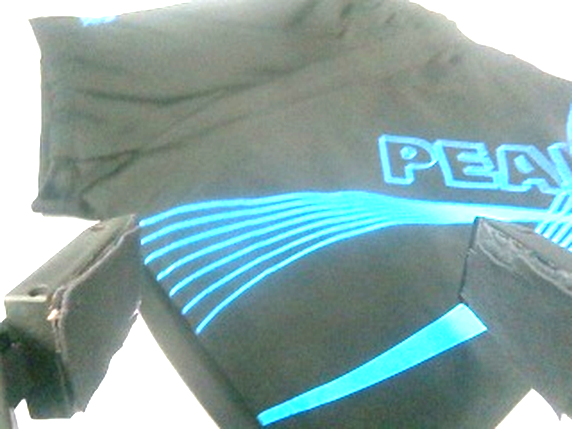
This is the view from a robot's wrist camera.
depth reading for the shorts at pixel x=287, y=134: 9.4 inches
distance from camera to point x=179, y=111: 10.2 inches
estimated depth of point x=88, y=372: 2.7 inches
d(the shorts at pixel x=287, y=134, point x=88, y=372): 7.6 inches
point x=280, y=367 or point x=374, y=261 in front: Point x=280, y=367
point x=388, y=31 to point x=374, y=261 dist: 8.9 inches
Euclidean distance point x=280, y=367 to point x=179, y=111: 7.1 inches
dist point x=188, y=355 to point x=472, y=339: 4.8 inches
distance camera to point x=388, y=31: 12.8 inches
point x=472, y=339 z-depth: 6.7 inches
